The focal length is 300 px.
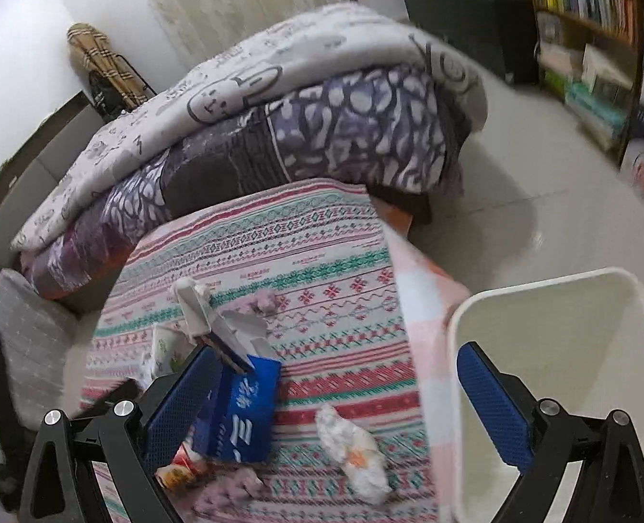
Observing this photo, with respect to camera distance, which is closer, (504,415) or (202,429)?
(504,415)

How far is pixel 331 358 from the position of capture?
267 millimetres

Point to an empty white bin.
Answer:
(559,383)

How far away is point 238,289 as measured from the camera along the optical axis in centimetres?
35.8

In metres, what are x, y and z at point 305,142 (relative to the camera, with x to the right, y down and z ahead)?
(-0.028, -0.189, 0.446)

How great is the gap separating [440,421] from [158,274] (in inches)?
18.42

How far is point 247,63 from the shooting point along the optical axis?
51.0 centimetres

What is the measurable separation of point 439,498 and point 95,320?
1.411 metres

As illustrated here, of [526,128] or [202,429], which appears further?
[526,128]

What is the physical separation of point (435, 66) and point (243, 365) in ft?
1.630

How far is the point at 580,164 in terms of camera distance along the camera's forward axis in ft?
1.772

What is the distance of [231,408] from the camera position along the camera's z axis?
0.237 meters

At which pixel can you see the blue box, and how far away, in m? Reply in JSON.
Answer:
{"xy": [243, 406], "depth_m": 0.240}

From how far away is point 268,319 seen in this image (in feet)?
1.065

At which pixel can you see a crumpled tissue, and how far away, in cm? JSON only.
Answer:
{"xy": [352, 449], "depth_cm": 19.2}

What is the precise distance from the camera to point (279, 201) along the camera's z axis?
43.7 centimetres

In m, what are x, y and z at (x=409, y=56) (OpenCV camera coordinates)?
(0.133, -0.327, 0.372)

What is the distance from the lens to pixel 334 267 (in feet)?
1.064

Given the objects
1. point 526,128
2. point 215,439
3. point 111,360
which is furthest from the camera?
point 526,128

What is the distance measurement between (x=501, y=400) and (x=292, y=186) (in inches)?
16.83
